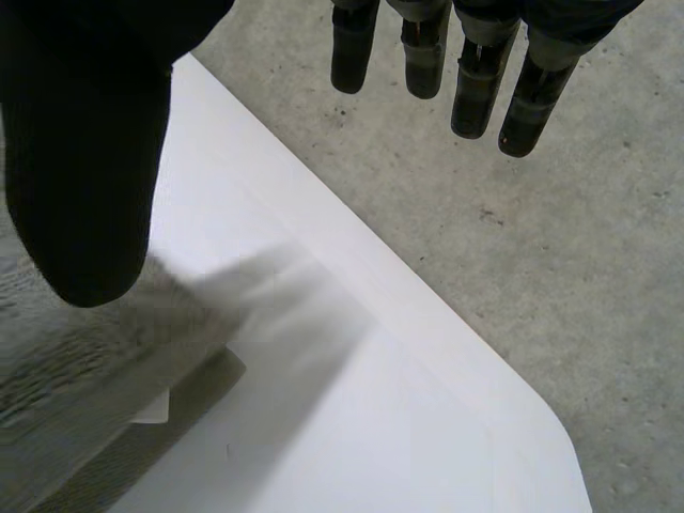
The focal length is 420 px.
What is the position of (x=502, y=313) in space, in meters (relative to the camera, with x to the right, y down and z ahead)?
(0.192, 0.071, 0.490)

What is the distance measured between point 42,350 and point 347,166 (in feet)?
1.321

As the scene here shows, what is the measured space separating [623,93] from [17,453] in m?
0.510

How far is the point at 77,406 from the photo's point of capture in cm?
14.4

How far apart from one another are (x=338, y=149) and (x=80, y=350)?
0.397m

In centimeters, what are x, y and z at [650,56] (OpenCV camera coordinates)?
(29.1, -18.4, 38.9)

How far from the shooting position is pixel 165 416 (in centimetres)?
16.2

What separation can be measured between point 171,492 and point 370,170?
1.351ft

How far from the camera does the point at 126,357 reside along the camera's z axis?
6.67 inches

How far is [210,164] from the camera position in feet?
1.155

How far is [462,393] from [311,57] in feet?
1.310

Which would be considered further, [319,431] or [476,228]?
[476,228]

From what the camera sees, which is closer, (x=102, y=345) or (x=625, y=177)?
(x=102, y=345)

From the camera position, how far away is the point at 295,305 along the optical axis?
0.275 meters

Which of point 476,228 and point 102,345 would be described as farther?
point 476,228

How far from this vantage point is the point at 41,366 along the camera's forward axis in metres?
0.146

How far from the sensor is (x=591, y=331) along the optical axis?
46.3cm

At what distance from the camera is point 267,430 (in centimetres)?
18.8

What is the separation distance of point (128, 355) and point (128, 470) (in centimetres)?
4.7

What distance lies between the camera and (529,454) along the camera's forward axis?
35.7 cm

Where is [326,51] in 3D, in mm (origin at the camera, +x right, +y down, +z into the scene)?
(-14, -233, 486)
